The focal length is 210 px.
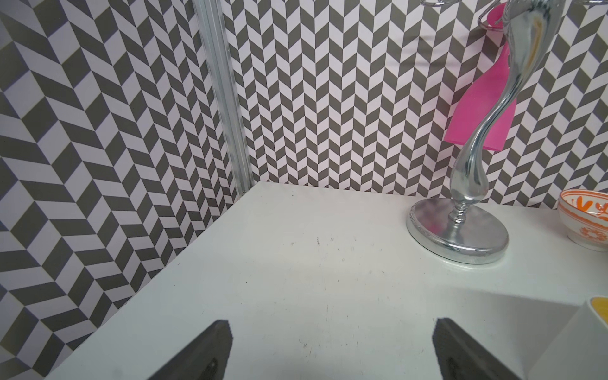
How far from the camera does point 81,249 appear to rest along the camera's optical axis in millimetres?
258

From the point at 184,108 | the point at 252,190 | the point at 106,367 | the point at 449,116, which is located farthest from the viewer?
the point at 252,190

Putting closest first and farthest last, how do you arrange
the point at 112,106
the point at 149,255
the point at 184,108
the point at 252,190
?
the point at 112,106
the point at 149,255
the point at 184,108
the point at 252,190

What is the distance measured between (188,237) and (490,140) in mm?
541

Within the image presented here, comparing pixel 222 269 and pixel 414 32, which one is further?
pixel 414 32

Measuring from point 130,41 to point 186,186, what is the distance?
8.14 inches

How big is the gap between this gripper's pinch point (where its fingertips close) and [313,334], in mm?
152

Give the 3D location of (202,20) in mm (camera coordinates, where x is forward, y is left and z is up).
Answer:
(375, 213, 304)

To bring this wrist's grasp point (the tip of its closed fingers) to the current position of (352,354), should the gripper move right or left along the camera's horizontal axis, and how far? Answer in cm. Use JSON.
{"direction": "right", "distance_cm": 2.9}

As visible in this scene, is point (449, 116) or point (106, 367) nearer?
point (106, 367)

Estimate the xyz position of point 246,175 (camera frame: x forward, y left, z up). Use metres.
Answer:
(0.537, 0.193, 0.066)

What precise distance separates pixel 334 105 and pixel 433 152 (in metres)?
0.222

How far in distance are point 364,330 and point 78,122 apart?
38.8 cm

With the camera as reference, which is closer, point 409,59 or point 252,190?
point 409,59

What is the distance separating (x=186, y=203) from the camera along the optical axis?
0.403m

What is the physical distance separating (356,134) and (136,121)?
1.218ft

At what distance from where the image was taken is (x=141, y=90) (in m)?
0.300

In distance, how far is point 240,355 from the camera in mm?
207

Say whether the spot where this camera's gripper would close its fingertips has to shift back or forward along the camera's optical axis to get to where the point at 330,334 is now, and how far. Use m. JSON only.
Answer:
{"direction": "forward", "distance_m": 0.130}

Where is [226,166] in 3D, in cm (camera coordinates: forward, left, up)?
(51.5, 23.4, 8.6)

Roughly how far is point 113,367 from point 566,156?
722 mm

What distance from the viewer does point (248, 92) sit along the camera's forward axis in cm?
45.6

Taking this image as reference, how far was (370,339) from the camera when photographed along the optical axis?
0.725 ft

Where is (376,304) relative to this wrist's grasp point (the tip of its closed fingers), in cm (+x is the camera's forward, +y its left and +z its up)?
(15.9, -6.3, -6.1)

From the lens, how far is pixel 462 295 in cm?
26.4

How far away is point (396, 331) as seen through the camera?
228mm

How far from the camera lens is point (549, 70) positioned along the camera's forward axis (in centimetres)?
34.7
